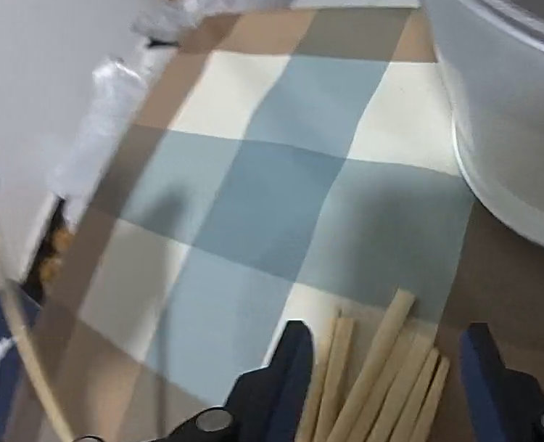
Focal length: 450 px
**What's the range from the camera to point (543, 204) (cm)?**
Roughly 11.2cm

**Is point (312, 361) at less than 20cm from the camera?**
Yes

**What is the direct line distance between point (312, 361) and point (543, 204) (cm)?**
Roughly 8.0cm

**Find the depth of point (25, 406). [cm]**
Roughly 23.6cm

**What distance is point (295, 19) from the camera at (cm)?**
Roughly 26.4cm

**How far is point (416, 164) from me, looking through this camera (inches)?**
Roughly 7.0in

